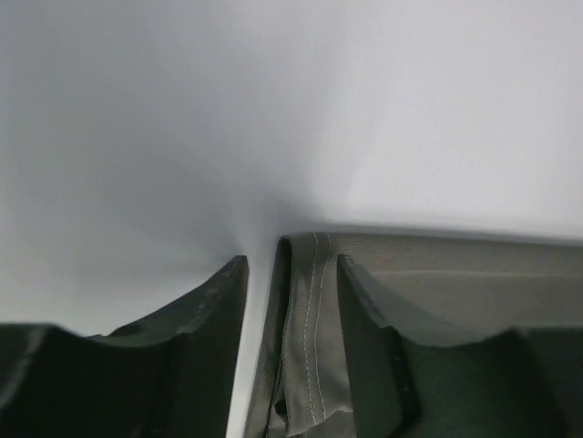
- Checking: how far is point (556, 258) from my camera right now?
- Approx. 21.9 cm
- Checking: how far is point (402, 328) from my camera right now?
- Approx. 7.5 cm
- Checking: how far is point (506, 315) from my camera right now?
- Approx. 21.8 cm
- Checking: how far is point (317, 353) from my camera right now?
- Approx. 17.5 cm
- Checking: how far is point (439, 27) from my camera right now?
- Approx. 14.6 cm
